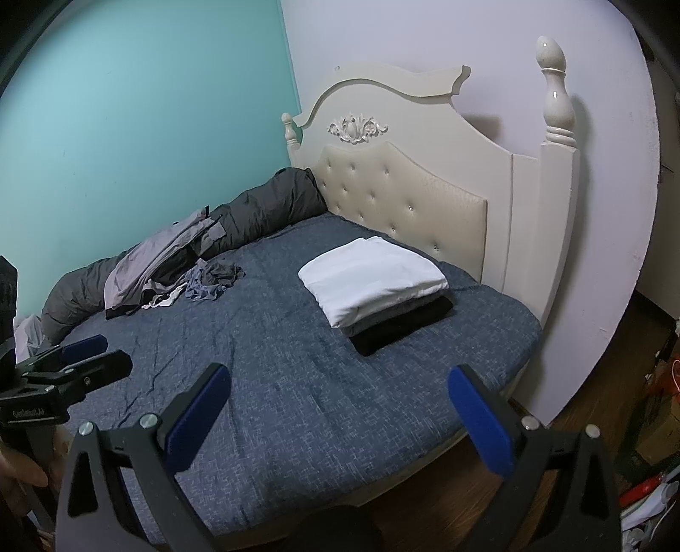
How far off is the spot at (288, 177) from whoever took this picture? Reply in plain English. -> I'd say 1142 millimeters.
How long would a straight line from the spot at (293, 405) to the spot at (288, 177) be? Reply in plain English. -> I get 1039 millimeters.
So which is further, the spot at (177, 298) or the spot at (438, 120)? Reply in plain English. -> The spot at (177, 298), it's more distant.
I'm trying to figure out if the spot at (339, 507) or the spot at (293, 405) is closer to the camera. Which? Reply in plain English. -> The spot at (339, 507) is closer to the camera.
what's the real distance the spot at (471, 194) to the spot at (438, 120)
Reply in plain English. -> I'd say 192 millimeters.
